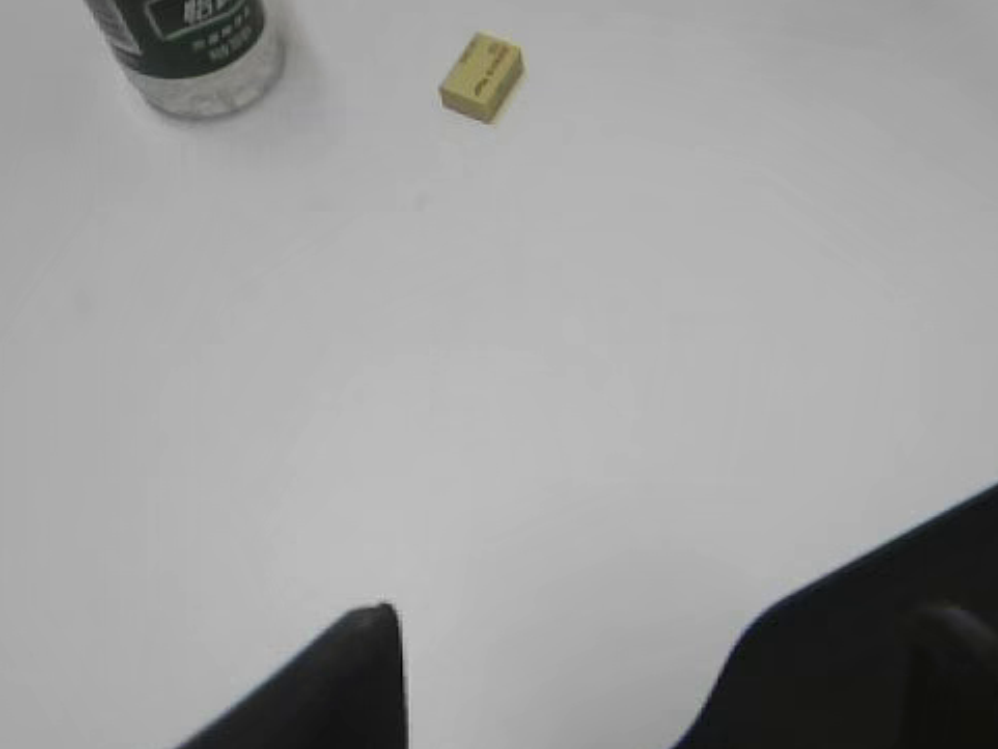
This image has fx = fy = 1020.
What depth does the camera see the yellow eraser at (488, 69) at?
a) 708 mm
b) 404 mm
b) 404 mm
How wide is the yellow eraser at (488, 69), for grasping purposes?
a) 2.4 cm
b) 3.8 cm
a) 2.4 cm
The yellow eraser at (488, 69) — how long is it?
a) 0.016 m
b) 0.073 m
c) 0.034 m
c) 0.034 m
